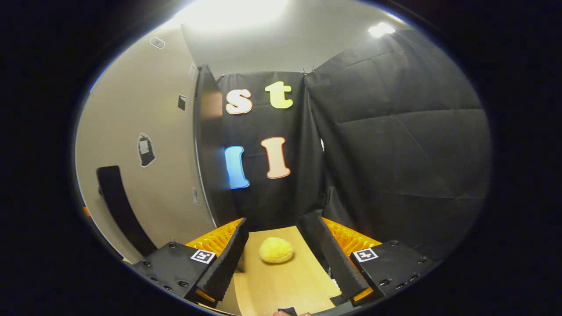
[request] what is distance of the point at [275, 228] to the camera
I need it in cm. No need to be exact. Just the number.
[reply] 98
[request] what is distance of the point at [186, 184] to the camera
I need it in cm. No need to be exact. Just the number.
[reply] 27
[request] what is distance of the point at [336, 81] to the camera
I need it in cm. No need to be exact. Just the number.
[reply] 71
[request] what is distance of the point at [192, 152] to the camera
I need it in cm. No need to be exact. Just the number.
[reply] 31
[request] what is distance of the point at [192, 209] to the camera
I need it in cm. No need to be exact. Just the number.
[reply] 27
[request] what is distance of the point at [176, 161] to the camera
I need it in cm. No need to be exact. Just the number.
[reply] 24
